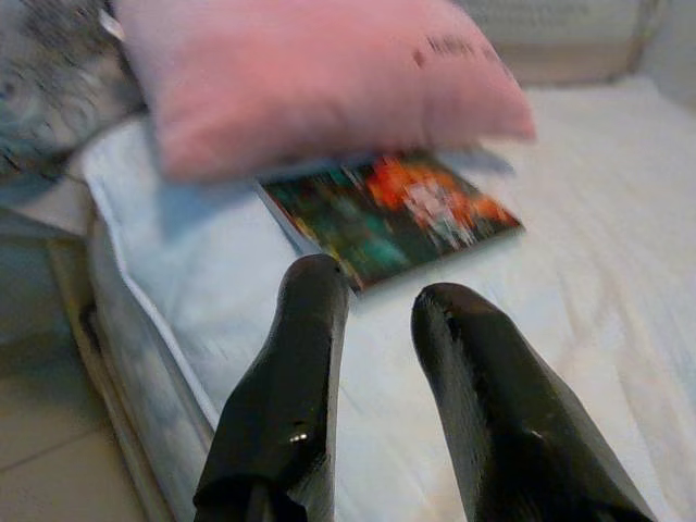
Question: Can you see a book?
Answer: Yes.

